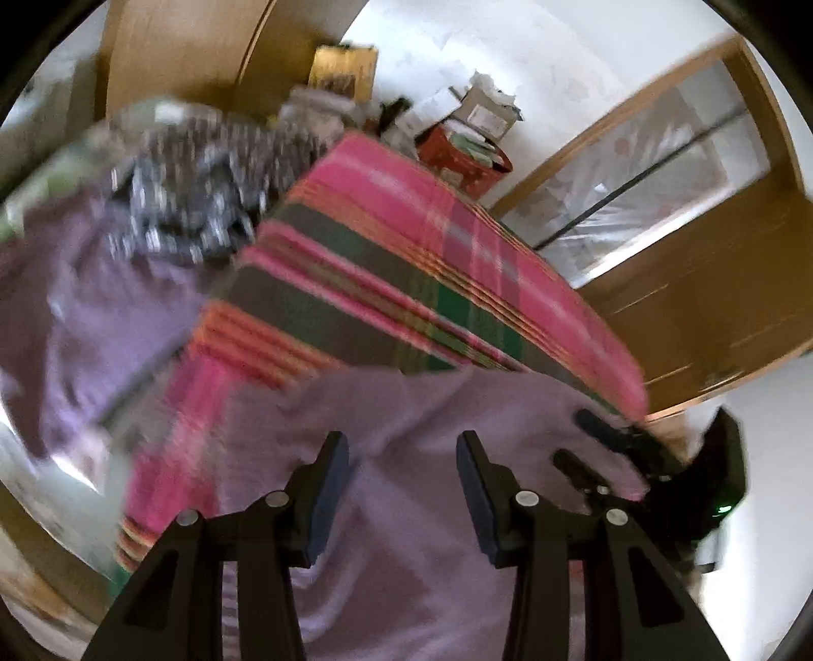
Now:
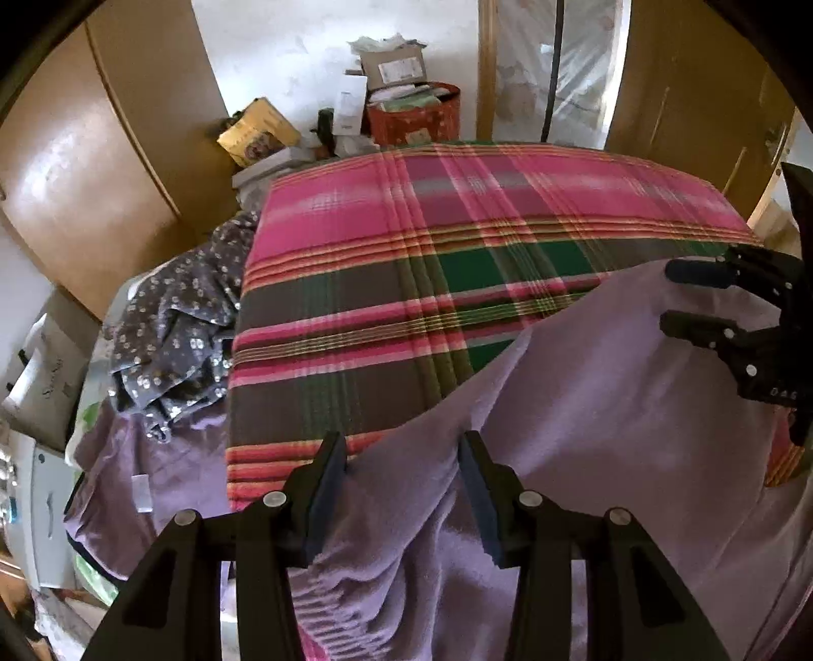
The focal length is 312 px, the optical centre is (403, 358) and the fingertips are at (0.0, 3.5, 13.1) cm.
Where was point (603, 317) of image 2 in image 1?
[516, 391]
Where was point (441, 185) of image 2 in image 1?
[465, 236]
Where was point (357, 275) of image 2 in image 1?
[382, 253]
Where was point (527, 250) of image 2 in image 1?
[491, 320]
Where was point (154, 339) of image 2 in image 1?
[186, 166]
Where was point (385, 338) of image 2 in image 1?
[380, 309]
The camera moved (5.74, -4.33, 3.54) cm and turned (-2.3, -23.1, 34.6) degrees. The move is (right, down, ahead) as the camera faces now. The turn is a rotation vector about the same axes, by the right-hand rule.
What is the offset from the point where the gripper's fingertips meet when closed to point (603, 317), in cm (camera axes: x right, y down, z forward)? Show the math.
Same point in image 1: (516, 391)
Lens distortion: too large to triangulate
Depth ≈ 15.7 cm
Right of the camera ≈ 11.9 cm
Down from the camera ≈ -2.5 cm
Offset = (right, down, depth) − fingertips = (11.9, -2.5, 15.7) − (0.0, 3.5, 13.1) = (11.9, -6.0, 2.6) cm
Between the fingers? no
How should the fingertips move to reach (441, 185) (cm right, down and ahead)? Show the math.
Same point in image 1: (465, 236)
Lens distortion: too large to triangulate
Depth ≈ 24.6 cm
Right of the camera ≈ 3.4 cm
Down from the camera ≈ -15.4 cm
Offset = (right, down, depth) − fingertips = (3.4, -15.4, 24.6) − (0.0, 3.5, 13.1) = (3.4, -18.9, 11.5) cm
Between the fingers? no
